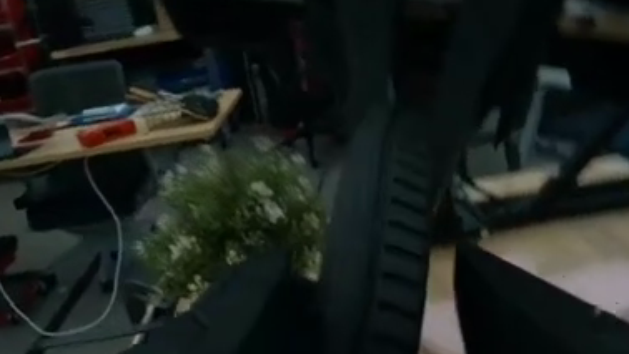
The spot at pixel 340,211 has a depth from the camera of 10.0 cm.
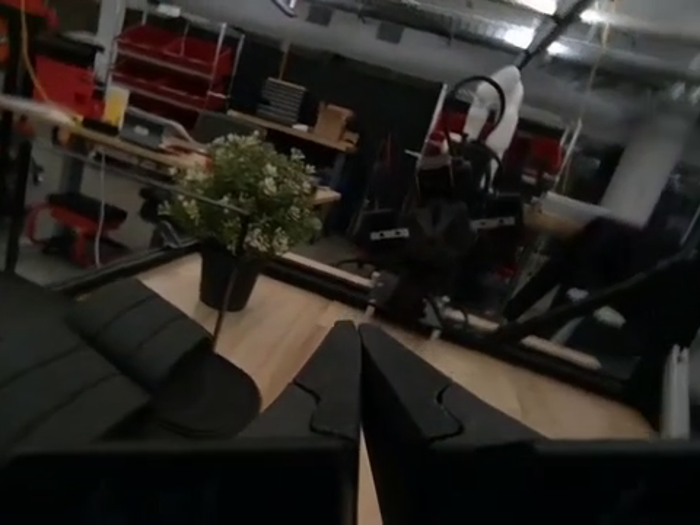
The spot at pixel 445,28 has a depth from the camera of 500.1 cm.
